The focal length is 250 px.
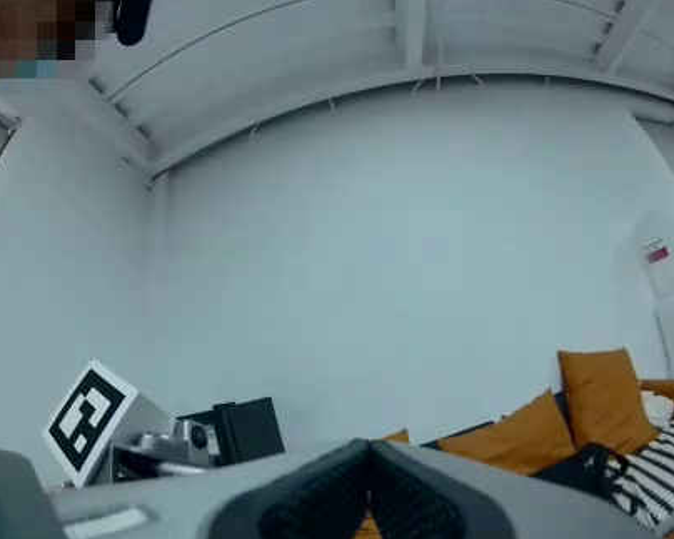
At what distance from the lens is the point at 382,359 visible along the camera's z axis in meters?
1.04

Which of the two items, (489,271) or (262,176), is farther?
(262,176)

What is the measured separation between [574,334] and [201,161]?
8.555 feet

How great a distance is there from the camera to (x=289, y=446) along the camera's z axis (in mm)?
989

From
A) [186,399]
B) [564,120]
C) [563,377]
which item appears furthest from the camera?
[564,120]

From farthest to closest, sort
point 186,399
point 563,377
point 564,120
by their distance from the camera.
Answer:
1. point 564,120
2. point 186,399
3. point 563,377

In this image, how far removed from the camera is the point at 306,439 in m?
0.99

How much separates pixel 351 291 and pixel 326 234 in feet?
1.11

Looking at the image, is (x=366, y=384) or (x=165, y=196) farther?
(x=165, y=196)

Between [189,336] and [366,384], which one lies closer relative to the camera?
[366,384]

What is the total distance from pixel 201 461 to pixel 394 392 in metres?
0.99

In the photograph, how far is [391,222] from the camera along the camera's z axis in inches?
50.18

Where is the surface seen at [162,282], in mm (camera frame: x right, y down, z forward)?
(-1103, 51, 1467)

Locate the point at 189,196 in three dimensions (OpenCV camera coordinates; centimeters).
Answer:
(-103.1, -53.3, 168.0)

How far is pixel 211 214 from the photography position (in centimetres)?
156.0

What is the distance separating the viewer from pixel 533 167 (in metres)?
1.24

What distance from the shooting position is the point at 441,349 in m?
1.01

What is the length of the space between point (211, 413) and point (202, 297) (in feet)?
2.53

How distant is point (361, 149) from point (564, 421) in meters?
1.74

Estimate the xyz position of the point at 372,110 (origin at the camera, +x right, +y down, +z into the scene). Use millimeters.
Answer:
(216, -1085, 1610)

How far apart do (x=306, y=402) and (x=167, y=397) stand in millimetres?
851

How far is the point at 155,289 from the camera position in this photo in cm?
146.5

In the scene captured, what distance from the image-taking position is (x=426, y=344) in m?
1.03
